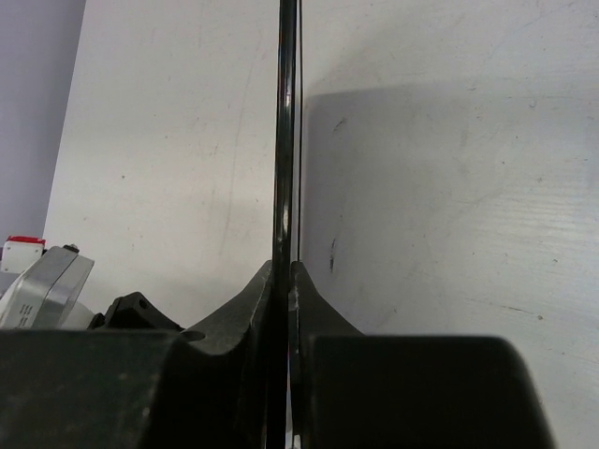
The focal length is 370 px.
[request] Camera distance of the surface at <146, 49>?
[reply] roughly 0.522 m
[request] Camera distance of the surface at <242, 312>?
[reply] roughly 0.093 m
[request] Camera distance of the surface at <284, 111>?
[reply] roughly 0.112 m
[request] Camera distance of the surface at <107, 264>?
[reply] roughly 0.521 m
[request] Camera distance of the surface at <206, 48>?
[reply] roughly 0.438 m
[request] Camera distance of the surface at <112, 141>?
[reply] roughly 0.551 m
